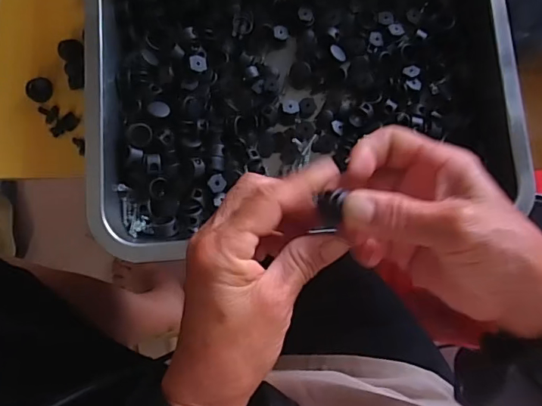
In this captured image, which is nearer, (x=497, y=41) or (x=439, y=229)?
(x=439, y=229)

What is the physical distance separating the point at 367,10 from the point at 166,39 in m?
0.167

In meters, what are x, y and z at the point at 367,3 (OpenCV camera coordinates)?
(0.081, -0.168, 0.381)

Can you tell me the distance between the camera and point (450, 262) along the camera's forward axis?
23.5cm

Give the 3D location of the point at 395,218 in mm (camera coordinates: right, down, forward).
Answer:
(63, 7, 237)

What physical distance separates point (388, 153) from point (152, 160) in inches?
6.59

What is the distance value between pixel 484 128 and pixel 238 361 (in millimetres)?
259

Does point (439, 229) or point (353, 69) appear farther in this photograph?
point (353, 69)

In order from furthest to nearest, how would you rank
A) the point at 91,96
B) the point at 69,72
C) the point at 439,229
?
the point at 69,72 > the point at 91,96 > the point at 439,229

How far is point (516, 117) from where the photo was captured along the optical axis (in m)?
0.342

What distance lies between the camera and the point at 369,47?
0.376m

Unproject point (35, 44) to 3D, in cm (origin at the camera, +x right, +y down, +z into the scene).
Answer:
(-19.1, -13.0, 37.4)

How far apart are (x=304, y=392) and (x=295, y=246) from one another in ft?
0.379

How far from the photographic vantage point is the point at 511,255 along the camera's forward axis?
0.741ft

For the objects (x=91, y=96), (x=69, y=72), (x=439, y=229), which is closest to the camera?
(x=439, y=229)

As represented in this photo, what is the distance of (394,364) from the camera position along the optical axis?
413 mm

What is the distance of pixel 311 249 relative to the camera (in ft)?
0.834

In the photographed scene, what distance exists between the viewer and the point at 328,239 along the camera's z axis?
10.02 inches

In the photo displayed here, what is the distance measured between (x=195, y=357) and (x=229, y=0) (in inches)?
10.52

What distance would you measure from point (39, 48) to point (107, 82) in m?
0.089

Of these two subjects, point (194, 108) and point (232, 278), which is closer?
point (232, 278)

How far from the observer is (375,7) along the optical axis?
0.382 metres

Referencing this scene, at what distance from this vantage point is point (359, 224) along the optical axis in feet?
0.800
